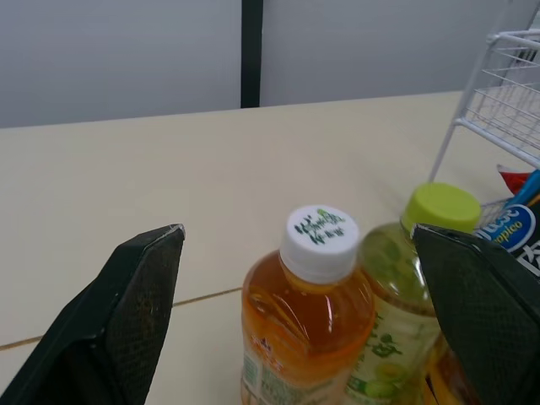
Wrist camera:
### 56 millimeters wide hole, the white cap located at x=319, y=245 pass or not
Yes.

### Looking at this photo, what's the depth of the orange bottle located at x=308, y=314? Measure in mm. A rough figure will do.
Roughly 132 millimeters from the viewpoint.

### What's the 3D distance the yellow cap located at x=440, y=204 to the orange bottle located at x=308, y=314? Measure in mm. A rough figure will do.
Just about 71 millimeters.

